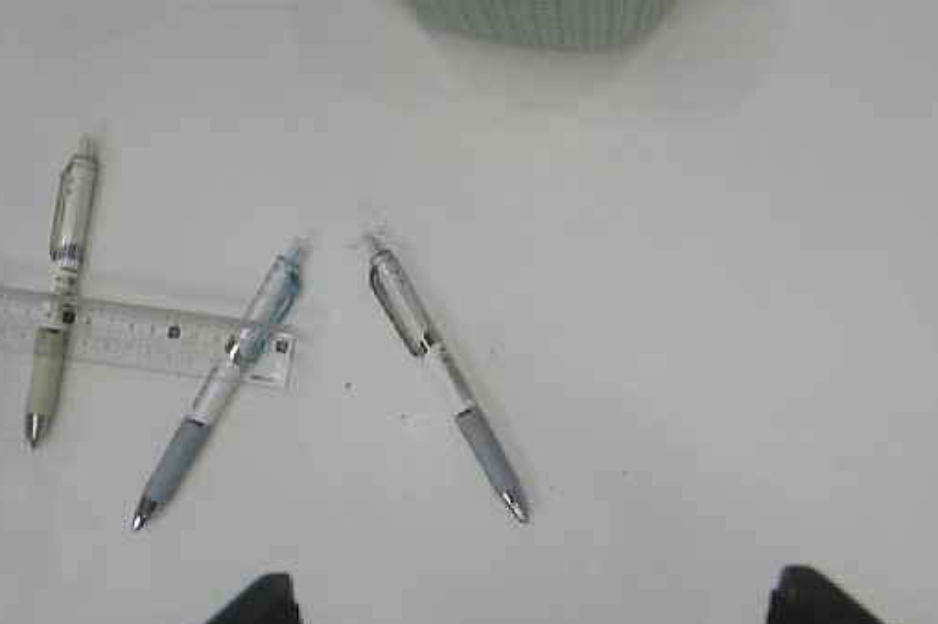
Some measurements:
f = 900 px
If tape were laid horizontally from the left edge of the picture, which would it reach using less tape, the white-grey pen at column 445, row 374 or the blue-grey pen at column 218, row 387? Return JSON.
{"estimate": "the blue-grey pen"}
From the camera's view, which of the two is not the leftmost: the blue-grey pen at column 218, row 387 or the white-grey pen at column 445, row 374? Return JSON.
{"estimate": "the white-grey pen"}
